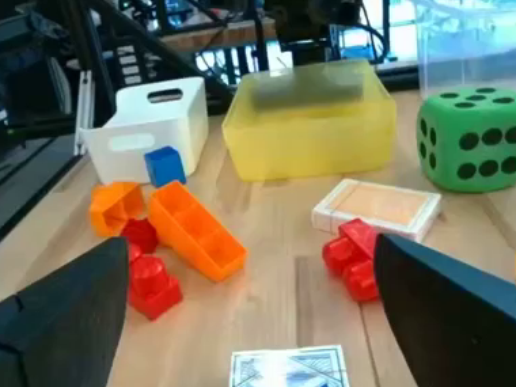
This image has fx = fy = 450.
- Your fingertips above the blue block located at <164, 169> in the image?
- no
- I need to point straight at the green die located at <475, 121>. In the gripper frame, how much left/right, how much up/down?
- right 207mm and down 26mm
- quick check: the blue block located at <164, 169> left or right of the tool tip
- left
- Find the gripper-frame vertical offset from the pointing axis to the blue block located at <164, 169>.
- down 93mm
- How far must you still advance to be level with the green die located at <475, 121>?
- about 275mm
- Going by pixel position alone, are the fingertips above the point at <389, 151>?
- no
